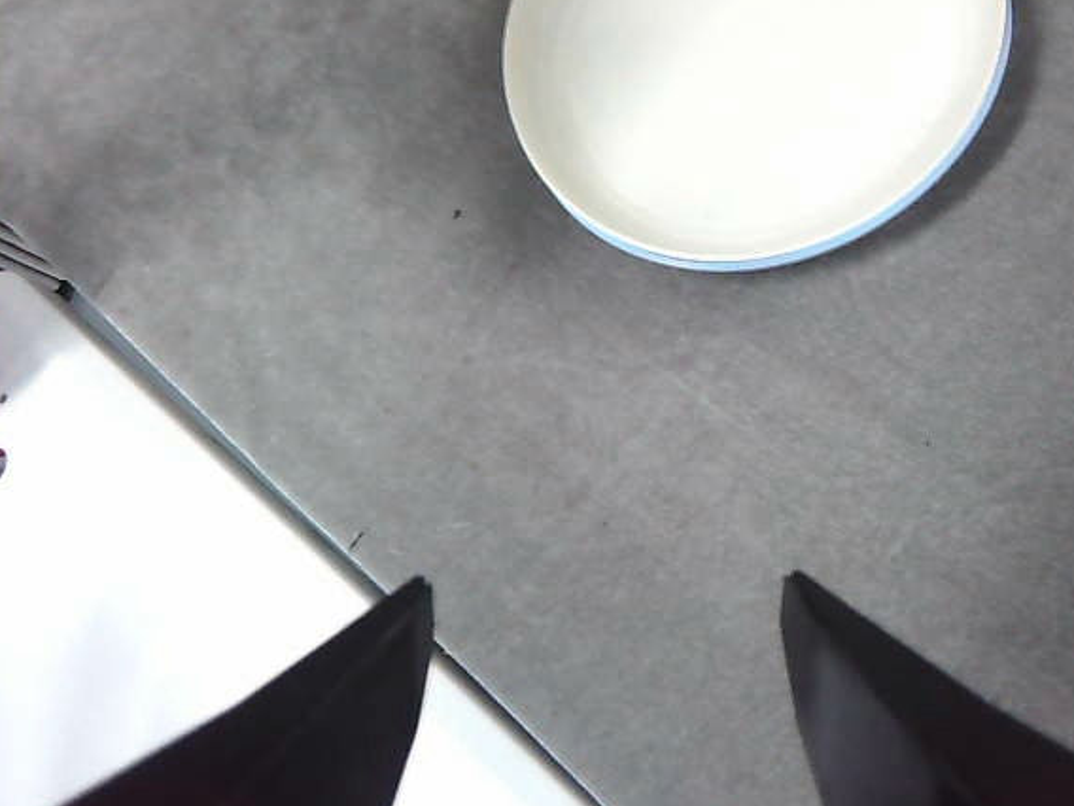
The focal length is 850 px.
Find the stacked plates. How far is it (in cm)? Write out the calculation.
Location: (761, 89)
Opposite edges: (509, 109), (989, 109)
Apparent span = 989 - 509 = 480 px
Actual span ≈ 19.5 cm
Distance from the camera = focal length · actual span / apparent span = 850 · 19.5 / 480 = 34.5 cm
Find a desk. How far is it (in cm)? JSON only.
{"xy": [267, 231], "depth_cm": 43.8}
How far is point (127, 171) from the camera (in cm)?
48.0
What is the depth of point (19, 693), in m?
0.40
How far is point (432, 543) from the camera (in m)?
0.36
